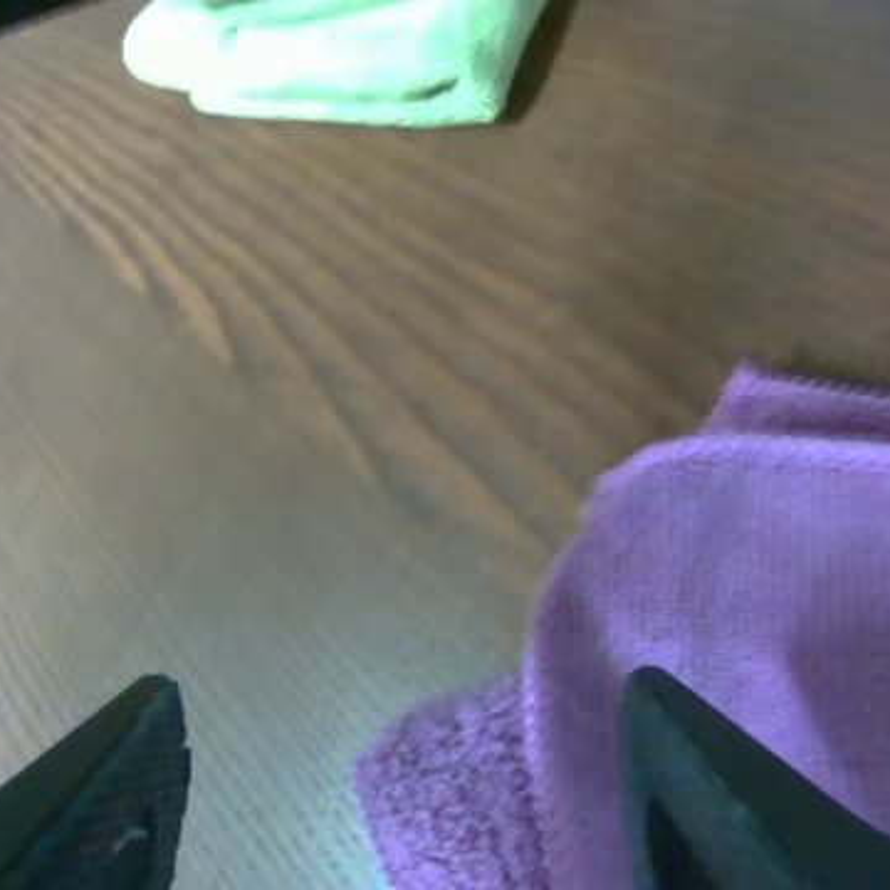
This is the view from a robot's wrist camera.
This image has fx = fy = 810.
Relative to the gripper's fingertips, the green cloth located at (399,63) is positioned 0.002 meters right, 0.075 meters up and 0.197 meters forward.
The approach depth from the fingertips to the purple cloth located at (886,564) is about 0.024 meters.
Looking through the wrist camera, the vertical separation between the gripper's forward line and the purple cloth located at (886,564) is 0.009 meters up.
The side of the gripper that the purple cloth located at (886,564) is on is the right.
